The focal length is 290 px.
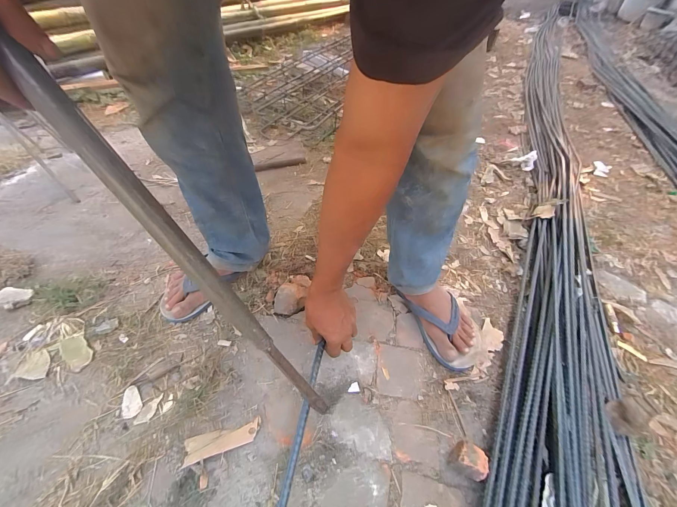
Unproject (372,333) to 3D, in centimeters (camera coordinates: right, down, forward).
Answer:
(7.0, 16.8, 59.6)

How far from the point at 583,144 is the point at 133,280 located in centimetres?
181.8

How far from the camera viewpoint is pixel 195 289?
594mm

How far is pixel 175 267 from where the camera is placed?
66.7 centimetres

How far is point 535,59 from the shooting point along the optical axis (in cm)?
201.9

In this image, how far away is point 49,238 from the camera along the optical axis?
2.298ft

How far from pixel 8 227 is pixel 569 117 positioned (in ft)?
7.511

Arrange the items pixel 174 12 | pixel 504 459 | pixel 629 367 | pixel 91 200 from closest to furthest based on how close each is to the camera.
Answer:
pixel 174 12 → pixel 504 459 → pixel 629 367 → pixel 91 200

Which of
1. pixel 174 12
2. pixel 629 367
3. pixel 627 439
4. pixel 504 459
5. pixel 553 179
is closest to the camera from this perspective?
pixel 174 12

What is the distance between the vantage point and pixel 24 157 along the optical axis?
0.907 metres

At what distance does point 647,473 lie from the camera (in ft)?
1.606

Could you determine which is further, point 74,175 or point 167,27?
point 74,175

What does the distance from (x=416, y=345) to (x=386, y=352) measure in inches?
2.76

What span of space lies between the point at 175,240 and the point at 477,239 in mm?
810

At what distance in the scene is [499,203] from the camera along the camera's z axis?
0.990 meters

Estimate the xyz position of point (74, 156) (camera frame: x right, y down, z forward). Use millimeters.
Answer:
(-871, -321, 942)

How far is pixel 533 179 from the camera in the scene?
107.2 cm

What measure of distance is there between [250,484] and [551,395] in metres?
0.522

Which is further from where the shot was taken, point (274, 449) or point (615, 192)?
point (615, 192)

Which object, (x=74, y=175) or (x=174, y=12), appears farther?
(x=74, y=175)

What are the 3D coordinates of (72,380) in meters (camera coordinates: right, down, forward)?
(-0.461, 0.220, 0.495)

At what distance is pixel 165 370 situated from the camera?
516 mm

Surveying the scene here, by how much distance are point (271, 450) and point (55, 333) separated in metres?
0.472
